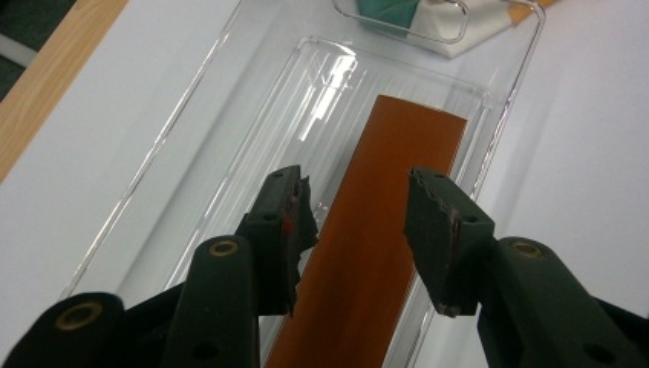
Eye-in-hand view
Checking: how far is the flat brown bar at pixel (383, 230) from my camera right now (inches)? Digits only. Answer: 6.2
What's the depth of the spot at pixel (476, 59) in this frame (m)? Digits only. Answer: 0.241
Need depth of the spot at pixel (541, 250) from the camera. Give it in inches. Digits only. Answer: 2.8
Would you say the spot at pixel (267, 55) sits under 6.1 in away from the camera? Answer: no
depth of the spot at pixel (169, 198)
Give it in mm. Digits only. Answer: 251
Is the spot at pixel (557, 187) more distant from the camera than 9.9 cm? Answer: yes
